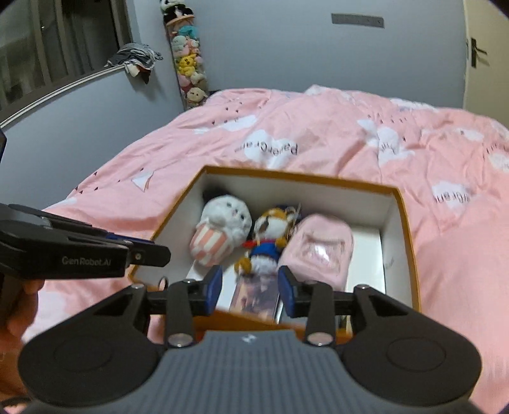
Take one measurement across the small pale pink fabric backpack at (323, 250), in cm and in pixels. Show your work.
Real size ≈ 9.0 cm
Endpoints: (288, 242), (351, 258)
Apparent size = √((351 - 288)² + (258 - 242)²) = 65 px
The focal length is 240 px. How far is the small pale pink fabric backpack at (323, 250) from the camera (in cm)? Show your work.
Depth = focal length · real size / apparent size = 240 · 9.0 / 65 = 33.2 cm
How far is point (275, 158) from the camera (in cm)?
54.6
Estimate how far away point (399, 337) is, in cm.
5.2
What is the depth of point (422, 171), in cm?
45.5
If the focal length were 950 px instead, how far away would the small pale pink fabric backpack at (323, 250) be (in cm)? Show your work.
Depth = focal length · real size / apparent size = 950 · 9.0 / 65 = 131.5 cm
